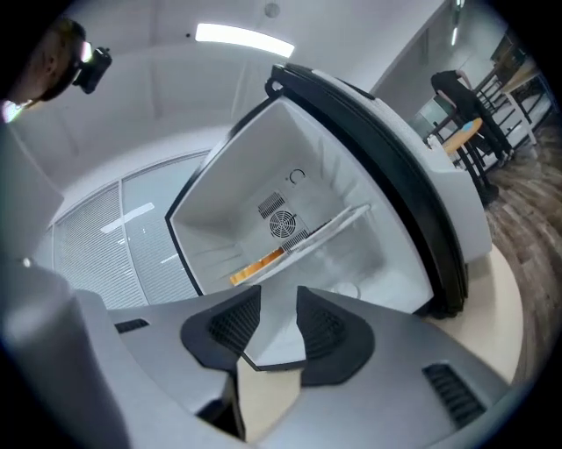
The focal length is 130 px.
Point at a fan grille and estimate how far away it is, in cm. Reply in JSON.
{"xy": [282, 222], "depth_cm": 39.8}
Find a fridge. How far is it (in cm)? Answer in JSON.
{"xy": [320, 190], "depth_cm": 37.0}
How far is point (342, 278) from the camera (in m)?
0.352
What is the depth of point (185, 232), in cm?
29.9
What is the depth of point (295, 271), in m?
0.400
